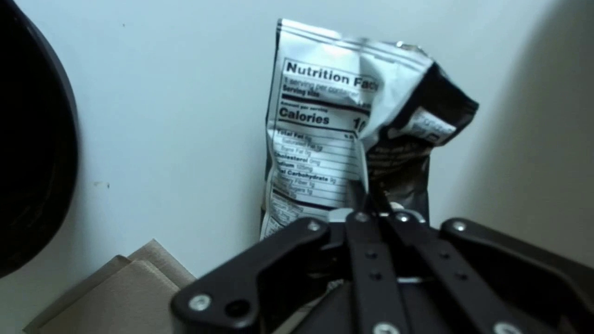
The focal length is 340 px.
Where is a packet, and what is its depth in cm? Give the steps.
Location: (368, 105)
Endpoints: (266, 128), (432, 148)
Size in pixels = √((432 − 266)² + (148 − 128)²) = 167 px
Actual size ≈ 7.3 cm
Depth = focal length × actual size / size in pixels = 340 × 7.3 / 167 = 14.9 cm
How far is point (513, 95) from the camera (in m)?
0.205
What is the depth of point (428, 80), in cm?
12.9
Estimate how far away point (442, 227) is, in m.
0.121
